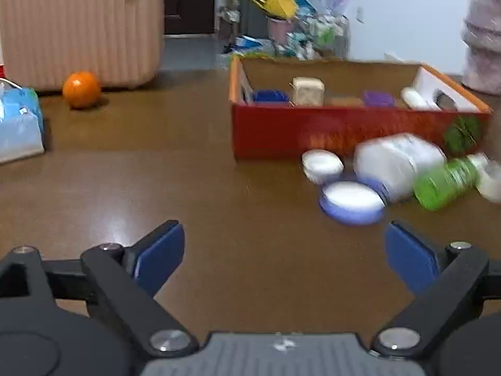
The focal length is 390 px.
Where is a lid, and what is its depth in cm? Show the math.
Pixel: (351, 199)
Endpoints: (320, 194), (383, 212)
Size in the image = √((383 - 320)² + (212 - 194)²) = 66 px
True size ≈ 6.3 cm
Distance from the camera = focal length × true size / size in the image = 390 × 6.3 / 66 = 37.2 cm
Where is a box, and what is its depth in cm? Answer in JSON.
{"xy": [357, 131], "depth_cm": 43.6}
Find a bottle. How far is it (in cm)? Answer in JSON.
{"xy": [446, 183], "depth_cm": 36.4}
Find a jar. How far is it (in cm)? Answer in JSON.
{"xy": [323, 165], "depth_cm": 41.1}
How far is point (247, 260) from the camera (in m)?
0.296
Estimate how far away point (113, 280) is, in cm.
7.7
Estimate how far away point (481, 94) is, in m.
0.749
